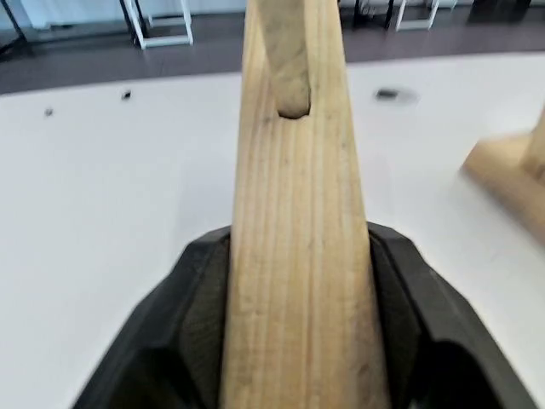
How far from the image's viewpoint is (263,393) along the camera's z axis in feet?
0.208

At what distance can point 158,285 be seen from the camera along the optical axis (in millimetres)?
63

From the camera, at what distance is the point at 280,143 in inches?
3.47

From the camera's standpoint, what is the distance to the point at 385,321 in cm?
6.7

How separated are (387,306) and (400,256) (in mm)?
13

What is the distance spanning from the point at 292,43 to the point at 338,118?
0.032 m

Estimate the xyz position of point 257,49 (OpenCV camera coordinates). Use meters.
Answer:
(-0.009, -0.069, 0.105)

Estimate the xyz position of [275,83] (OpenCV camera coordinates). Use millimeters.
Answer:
(-2, -42, 81)

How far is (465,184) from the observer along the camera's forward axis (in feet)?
0.859

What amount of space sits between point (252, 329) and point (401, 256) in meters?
0.043

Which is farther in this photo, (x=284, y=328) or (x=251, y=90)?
(x=251, y=90)

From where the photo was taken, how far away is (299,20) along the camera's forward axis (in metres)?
0.063

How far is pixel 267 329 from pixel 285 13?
79 mm

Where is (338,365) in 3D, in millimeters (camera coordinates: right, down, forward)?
(15, 37, 65)

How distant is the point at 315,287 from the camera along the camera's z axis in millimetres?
72

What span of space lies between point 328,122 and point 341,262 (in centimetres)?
5.0

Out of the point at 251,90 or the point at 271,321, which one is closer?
the point at 271,321

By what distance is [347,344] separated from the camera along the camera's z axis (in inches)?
2.60

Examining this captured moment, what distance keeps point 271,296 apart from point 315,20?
115 millimetres

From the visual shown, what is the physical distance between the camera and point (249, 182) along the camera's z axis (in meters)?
0.085

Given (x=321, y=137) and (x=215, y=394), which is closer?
(x=215, y=394)
